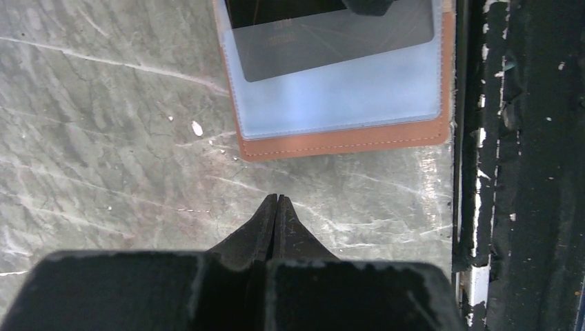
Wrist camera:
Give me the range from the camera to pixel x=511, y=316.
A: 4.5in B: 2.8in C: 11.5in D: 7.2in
D

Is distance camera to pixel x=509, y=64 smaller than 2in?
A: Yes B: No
B

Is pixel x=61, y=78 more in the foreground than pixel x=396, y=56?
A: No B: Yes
A

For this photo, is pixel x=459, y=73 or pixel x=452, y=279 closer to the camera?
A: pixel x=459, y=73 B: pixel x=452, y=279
A

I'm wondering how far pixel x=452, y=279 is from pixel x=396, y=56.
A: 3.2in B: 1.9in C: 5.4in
C

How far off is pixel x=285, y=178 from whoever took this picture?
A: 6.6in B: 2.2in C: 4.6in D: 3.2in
A

